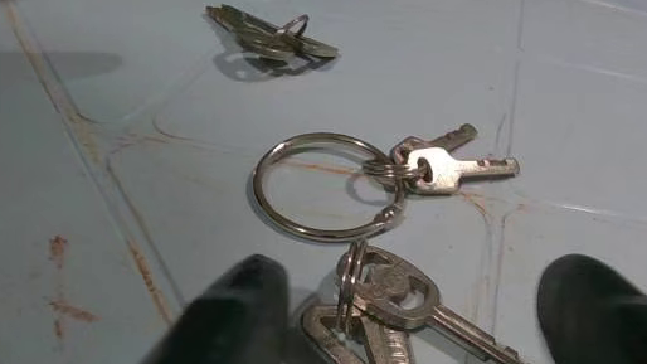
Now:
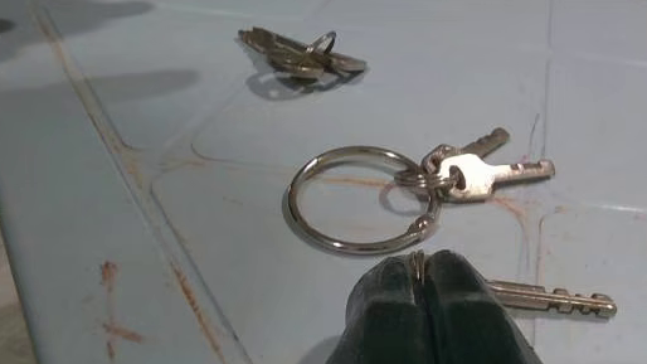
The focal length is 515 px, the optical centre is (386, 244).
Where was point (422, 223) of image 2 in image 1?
[388, 213]
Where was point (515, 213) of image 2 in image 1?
[479, 208]
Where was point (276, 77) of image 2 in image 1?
[244, 57]
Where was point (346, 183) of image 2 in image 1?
[313, 169]
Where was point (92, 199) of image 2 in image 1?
[43, 171]
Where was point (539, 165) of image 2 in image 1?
[505, 163]
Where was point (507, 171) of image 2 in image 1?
[474, 167]
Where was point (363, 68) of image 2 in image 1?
[334, 55]
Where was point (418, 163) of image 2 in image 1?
[386, 153]
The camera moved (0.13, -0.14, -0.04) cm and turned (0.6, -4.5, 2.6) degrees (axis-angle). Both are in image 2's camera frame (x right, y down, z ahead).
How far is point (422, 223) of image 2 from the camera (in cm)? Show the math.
In image 1: (388, 213)
Lens distortion: small
With the camera's turn undone = (388, 213) rotated by (-0.6, 4.5, -2.6) degrees = (427, 217)
Shift in y = 217 - 223 = -6 px, too small to triangulate
Depth by eye: about 14.0 cm
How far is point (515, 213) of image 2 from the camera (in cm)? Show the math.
In image 1: (479, 208)
Lens distortion: small
With the camera's turn undone = (479, 208) rotated by (-0.6, 4.5, -2.6) degrees = (520, 208)
Shift in x = 520 - 515 = 5 px, too small to triangulate
Depth by eye: about 14.7 cm
